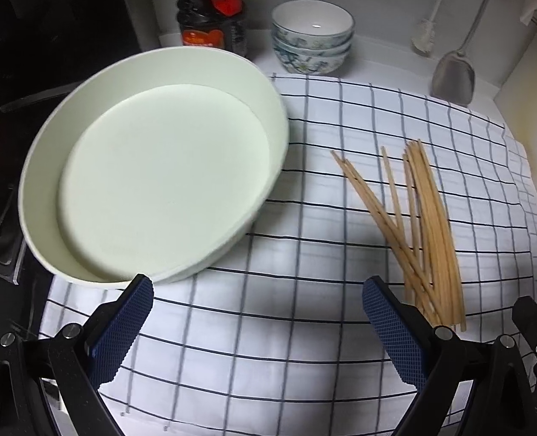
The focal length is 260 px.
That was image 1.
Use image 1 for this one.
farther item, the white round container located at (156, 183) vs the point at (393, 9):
The point at (393, 9).
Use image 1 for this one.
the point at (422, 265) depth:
0.25m.
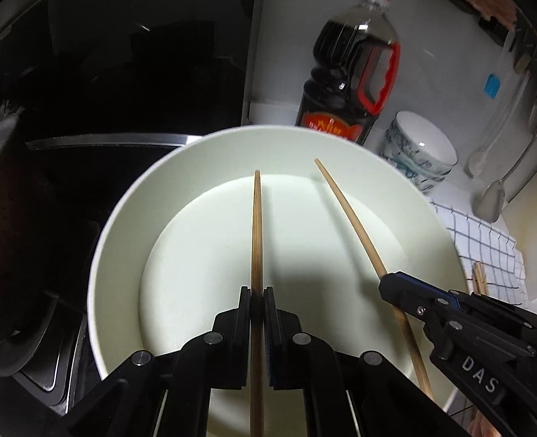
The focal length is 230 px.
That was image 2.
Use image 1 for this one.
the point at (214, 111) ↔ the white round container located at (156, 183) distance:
0.11m.
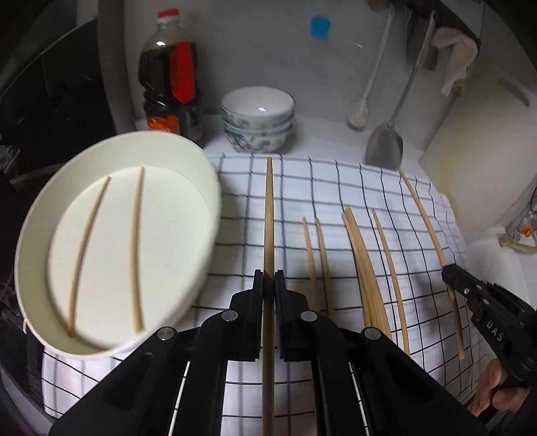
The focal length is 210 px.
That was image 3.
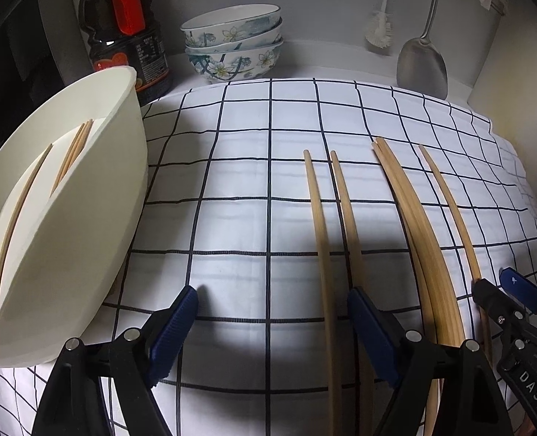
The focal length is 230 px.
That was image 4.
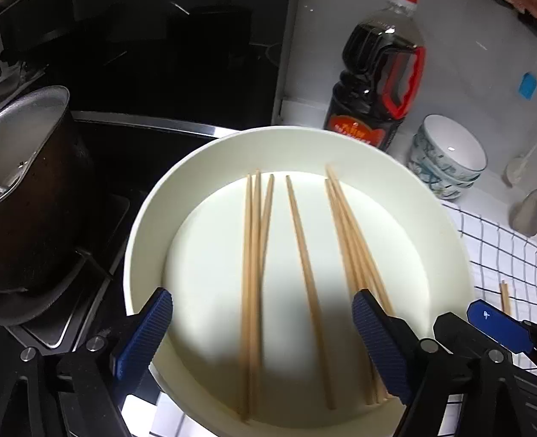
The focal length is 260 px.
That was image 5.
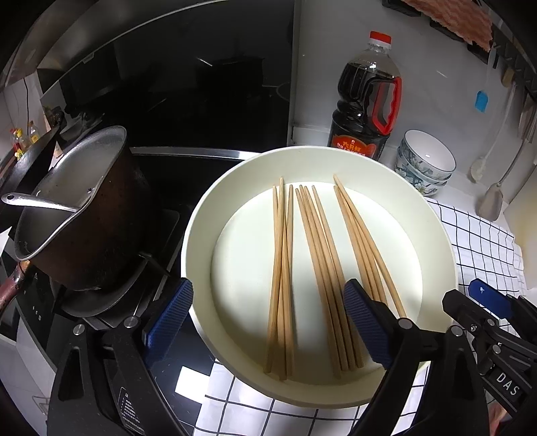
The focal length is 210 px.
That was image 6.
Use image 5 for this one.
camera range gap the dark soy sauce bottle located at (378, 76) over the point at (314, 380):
0.07m.
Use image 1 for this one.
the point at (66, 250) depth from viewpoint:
0.21m.
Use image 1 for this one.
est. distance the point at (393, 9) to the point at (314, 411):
0.56m.
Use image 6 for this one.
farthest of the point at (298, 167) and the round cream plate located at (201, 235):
The point at (298, 167).
